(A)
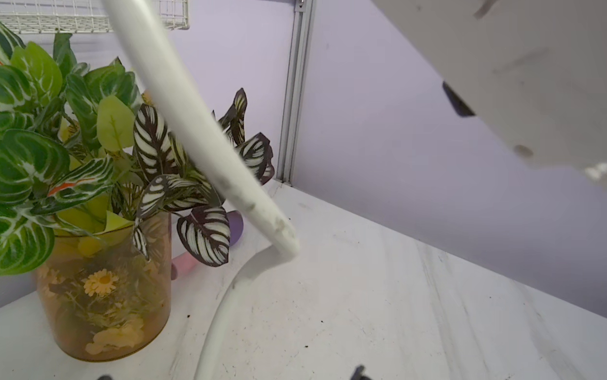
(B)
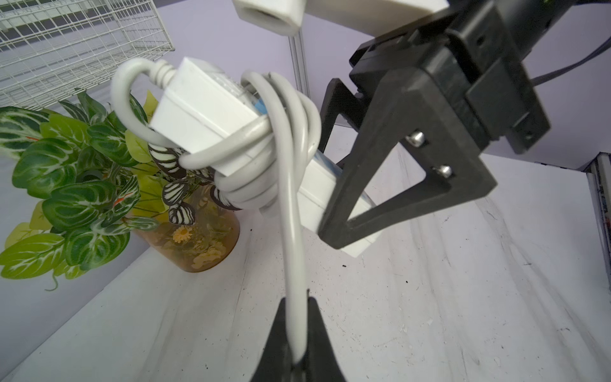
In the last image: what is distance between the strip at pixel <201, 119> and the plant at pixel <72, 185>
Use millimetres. ~190 mm
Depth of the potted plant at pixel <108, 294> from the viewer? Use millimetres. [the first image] ~288 mm
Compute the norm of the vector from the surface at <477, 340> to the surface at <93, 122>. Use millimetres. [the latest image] ~508 mm
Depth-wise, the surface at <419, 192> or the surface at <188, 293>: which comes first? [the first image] the surface at <188, 293>
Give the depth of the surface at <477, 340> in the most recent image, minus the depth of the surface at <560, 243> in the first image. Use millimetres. -341 mm
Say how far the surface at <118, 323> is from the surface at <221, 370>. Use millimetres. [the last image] ~218 mm
